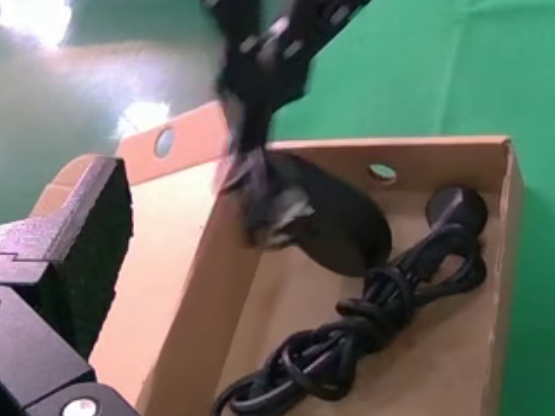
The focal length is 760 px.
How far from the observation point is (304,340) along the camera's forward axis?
424mm

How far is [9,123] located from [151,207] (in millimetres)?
1710

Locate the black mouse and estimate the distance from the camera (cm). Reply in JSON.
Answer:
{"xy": [337, 222], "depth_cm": 41.7}

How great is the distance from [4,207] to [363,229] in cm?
165.4

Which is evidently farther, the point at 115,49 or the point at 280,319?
the point at 115,49

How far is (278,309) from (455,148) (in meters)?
0.15

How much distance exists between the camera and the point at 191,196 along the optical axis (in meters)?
0.55

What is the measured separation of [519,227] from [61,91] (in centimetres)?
187.3

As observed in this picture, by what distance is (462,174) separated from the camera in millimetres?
455

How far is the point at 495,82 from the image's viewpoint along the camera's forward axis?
51.4cm

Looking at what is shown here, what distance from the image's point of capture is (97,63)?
213.0 centimetres

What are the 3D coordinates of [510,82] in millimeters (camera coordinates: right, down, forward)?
(162, -87, 508)

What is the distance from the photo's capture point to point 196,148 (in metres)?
0.58

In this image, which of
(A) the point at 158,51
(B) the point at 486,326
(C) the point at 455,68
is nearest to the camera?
(B) the point at 486,326

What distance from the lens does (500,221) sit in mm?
446

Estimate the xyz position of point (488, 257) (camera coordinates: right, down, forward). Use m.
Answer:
(0.124, 0.029, 0.438)

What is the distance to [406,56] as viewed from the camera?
56.4 centimetres

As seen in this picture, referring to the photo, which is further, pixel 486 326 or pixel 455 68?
pixel 455 68
